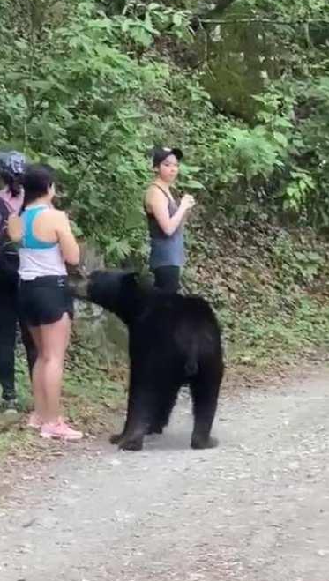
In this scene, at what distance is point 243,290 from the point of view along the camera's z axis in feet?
96.5

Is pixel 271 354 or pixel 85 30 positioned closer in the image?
pixel 85 30

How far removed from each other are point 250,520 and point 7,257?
16.4ft

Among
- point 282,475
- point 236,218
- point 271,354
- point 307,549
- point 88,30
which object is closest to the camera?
point 307,549

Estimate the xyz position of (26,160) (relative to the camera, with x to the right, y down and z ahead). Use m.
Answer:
(-1.09, -1.02, 18.83)

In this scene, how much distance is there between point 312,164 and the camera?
106 ft

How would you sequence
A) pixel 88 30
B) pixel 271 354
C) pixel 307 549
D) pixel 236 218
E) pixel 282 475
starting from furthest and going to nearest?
1. pixel 236 218
2. pixel 271 354
3. pixel 88 30
4. pixel 282 475
5. pixel 307 549

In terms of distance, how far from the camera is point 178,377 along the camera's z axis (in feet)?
54.1

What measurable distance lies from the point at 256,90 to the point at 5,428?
16.6 metres

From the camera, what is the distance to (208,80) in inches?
1295

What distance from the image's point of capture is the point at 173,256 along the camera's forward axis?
18829 millimetres

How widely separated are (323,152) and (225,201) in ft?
4.78

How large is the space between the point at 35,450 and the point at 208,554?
4.44 m

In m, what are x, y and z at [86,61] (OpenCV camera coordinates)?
(-0.63, -1.87, 19.49)

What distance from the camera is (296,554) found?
11.8 meters

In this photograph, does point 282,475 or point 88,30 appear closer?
point 282,475

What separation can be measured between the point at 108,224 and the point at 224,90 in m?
10.8

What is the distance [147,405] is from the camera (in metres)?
16.6

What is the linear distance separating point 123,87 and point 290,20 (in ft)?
39.1

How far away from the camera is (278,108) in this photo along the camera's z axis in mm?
29353

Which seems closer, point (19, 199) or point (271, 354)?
point (19, 199)

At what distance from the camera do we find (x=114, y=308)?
16687 millimetres

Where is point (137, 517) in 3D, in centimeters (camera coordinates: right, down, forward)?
(-15, 126, 1328)
